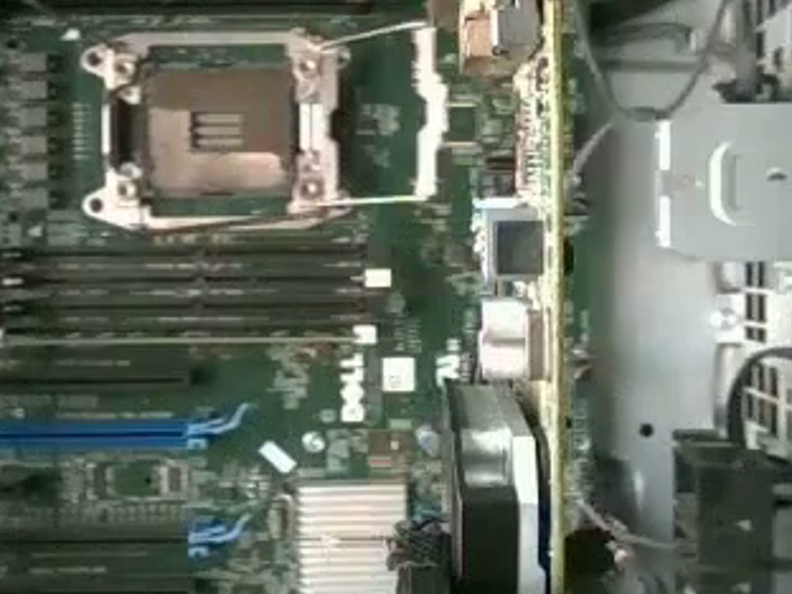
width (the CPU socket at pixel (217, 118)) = 87 mm
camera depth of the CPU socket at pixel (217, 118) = 380 mm
